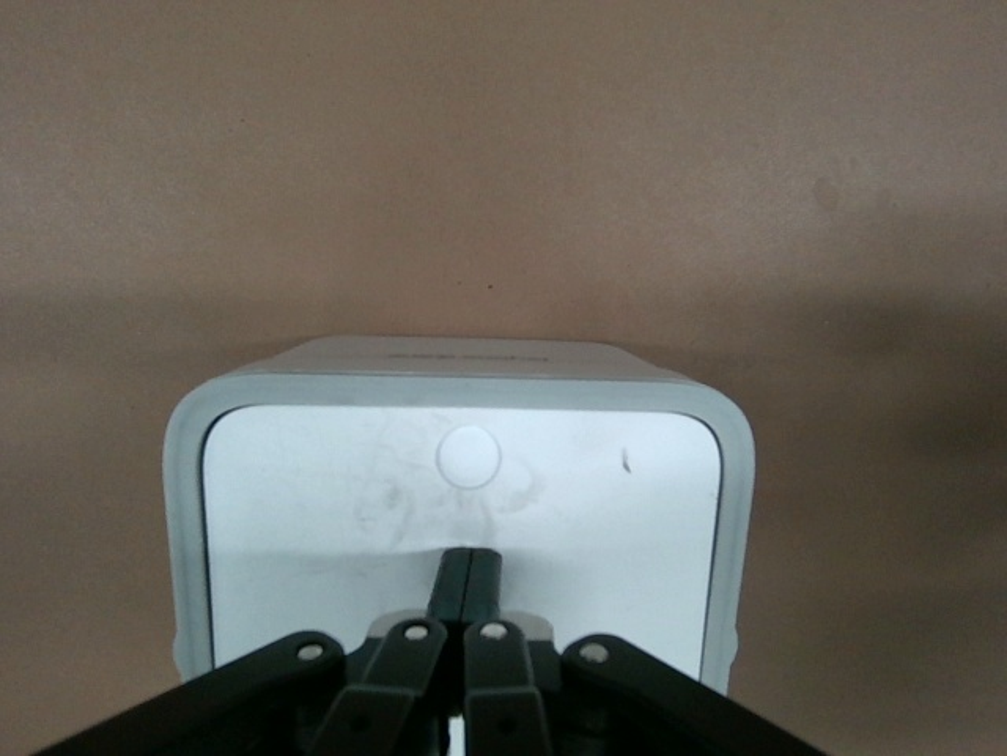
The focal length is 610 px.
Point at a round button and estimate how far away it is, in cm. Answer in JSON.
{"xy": [468, 455], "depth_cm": 15.5}
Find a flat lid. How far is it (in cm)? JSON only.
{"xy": [315, 504], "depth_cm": 15.2}
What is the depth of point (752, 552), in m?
0.291
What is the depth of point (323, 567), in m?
0.155
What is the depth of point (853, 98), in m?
0.250
